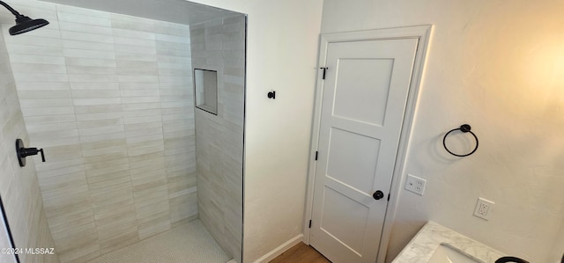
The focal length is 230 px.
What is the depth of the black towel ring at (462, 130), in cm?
129.2
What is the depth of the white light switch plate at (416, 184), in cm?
154.5
